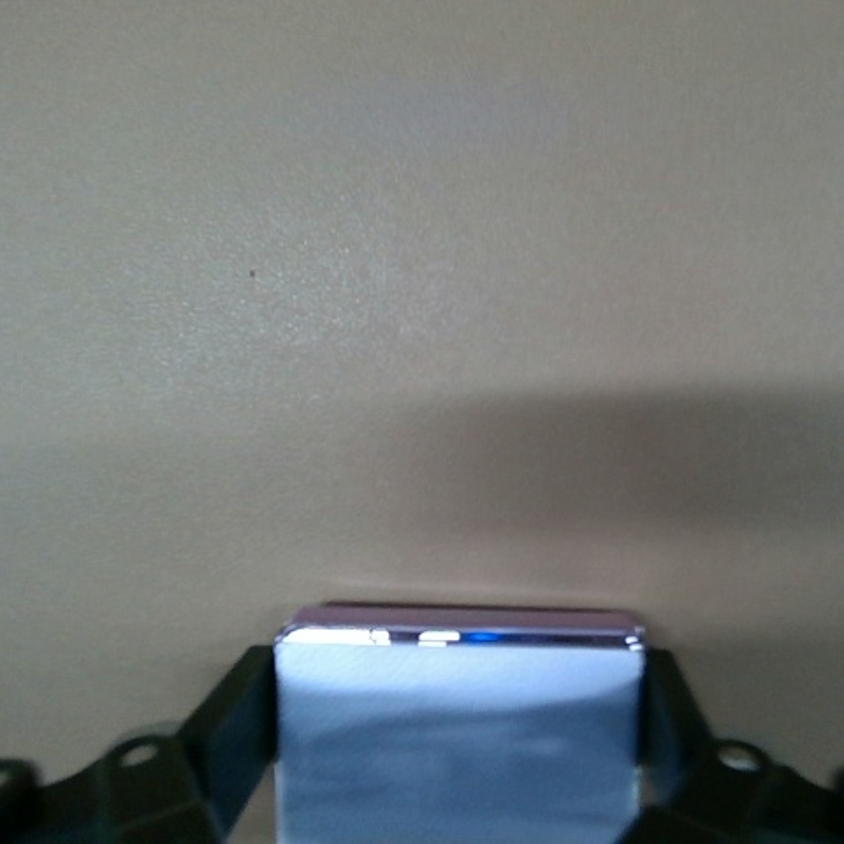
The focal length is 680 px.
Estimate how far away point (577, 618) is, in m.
0.144
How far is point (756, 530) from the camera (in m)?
0.146
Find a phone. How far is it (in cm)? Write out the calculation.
Position in the image: (440, 725)
Opposite edges: (280, 723), (637, 723)
Size in pixels = 637 - 280 = 357 px
Actual size ≈ 7.2 cm
Depth = focal length * actual size / size in pixels = 680 * 7.2 / 357 = 13.7 cm
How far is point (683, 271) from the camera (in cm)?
14.3
